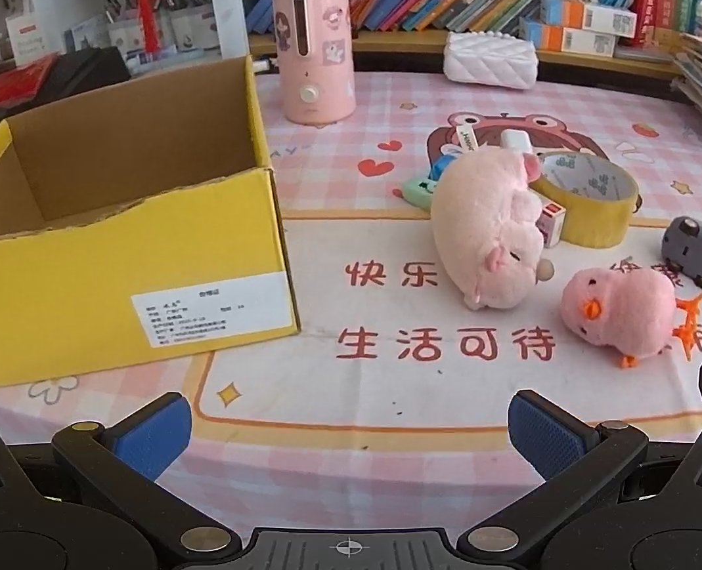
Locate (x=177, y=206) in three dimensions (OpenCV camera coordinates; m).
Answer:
(-0.085, -0.038, 0.227)

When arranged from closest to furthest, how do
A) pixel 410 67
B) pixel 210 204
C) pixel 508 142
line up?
1. pixel 210 204
2. pixel 508 142
3. pixel 410 67

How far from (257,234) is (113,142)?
0.798ft

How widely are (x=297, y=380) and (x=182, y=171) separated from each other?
257mm

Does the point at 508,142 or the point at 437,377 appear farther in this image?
the point at 508,142

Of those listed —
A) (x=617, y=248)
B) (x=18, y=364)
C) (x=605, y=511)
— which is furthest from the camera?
(x=617, y=248)

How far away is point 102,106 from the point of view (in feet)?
1.219

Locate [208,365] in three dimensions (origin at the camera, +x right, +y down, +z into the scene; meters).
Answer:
(-0.088, 0.050, 0.292)

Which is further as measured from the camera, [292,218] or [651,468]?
[292,218]

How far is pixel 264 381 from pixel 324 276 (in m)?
0.095

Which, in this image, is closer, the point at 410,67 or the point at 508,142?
the point at 508,142

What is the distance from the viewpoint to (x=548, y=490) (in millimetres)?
71

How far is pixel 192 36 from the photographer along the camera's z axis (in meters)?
0.804

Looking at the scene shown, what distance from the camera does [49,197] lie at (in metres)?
0.403

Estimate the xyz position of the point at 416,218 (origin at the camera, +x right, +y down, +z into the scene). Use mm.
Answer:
(53, -54, 391)

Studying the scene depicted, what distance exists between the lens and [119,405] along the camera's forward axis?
269 millimetres

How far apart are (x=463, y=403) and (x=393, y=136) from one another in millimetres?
328

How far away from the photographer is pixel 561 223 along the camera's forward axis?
348mm

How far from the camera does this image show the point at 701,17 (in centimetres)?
55.1

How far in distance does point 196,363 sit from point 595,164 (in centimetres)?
35.7

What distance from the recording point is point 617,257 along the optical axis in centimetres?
34.4

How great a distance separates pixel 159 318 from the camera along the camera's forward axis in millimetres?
271

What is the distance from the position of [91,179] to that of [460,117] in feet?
1.330
